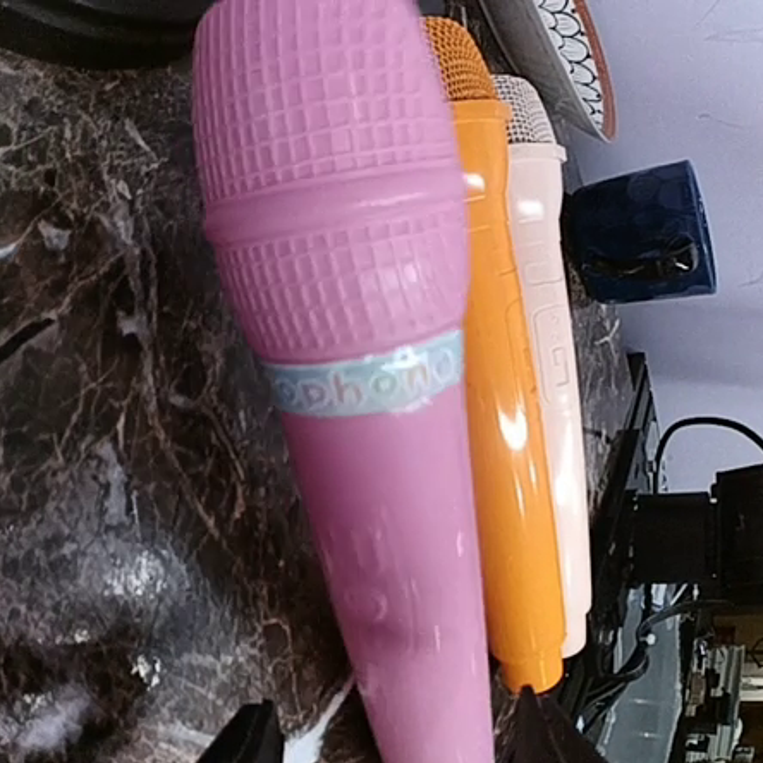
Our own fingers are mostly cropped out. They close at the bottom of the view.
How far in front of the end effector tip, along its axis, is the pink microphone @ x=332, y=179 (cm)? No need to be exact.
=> 2
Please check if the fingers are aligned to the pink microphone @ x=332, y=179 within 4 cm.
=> Nope
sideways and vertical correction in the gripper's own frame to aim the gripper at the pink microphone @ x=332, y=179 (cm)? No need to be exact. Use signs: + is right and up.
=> (-1, 9)
